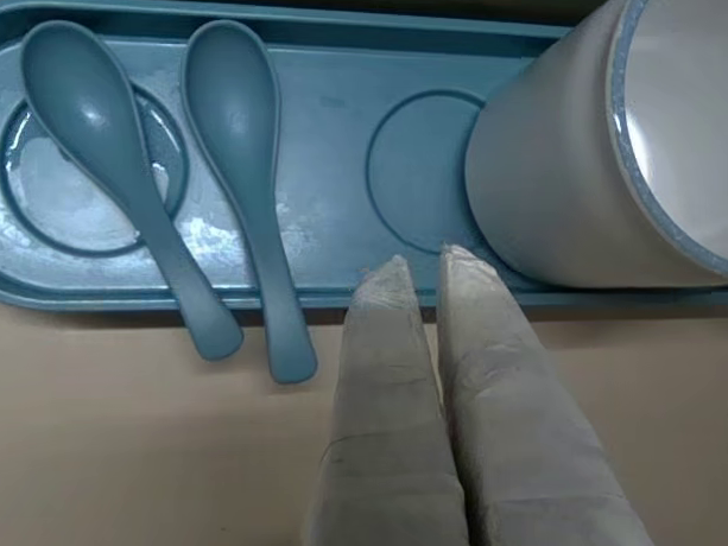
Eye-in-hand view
The white jar at (x=548, y=178) is how far from the camera in cm? Answer in JSON.

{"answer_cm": 25.6}

The surface at (x=350, y=80) is how far from the camera in cm? Answer in JSON.

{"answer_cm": 33.9}

The surface at (x=43, y=260) is how far from the camera in cm? Answer in JSON.

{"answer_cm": 31.3}

The surface at (x=25, y=399) is how far from the camera in cm? Answer in JSON.

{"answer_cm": 33.6}

The surface at (x=614, y=205) is how far from the camera in cm? Answer in JSON.

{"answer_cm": 22.5}

The surface at (x=206, y=216) is how far from the camera in cm? Answer in JSON.

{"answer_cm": 32.7}

